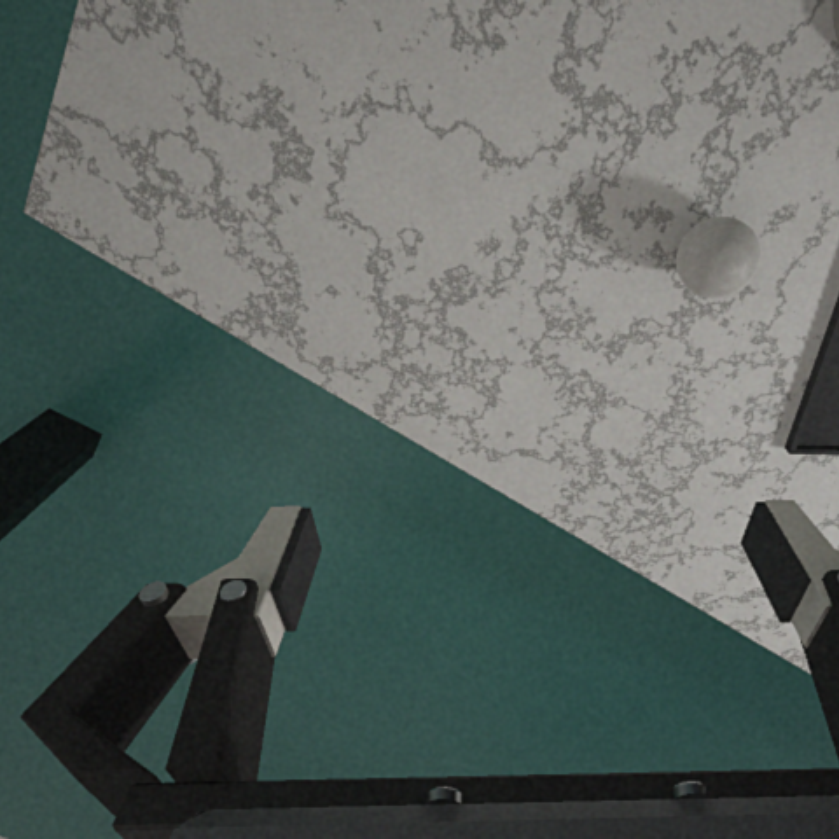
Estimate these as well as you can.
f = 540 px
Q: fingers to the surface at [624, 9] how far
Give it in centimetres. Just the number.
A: 34.9
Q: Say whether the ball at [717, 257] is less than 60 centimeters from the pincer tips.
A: Yes.
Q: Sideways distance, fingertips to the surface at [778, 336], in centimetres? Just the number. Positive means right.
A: 22.6
